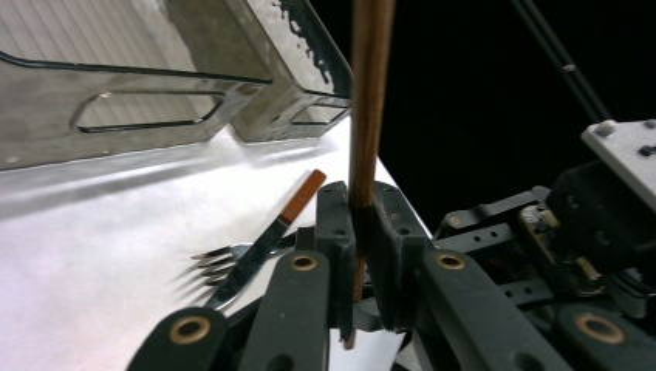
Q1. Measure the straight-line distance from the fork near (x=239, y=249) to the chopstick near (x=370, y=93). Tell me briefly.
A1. 18.9 cm

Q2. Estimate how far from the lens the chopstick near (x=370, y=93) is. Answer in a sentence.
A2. I'd estimate 7.0 cm.

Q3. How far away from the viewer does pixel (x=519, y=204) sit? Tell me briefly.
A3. About 17.6 cm.

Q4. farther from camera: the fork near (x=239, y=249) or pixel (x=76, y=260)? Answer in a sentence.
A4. The fork near (x=239, y=249) is farther.

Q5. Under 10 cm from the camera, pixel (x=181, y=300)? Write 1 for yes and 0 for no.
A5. 0

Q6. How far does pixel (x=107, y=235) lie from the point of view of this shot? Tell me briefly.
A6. Depth: 17.5 cm.

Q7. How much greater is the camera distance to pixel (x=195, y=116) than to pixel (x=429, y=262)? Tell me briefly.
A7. About 19.9 cm further away.

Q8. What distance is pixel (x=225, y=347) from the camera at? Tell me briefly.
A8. 5.4 cm, roughly.

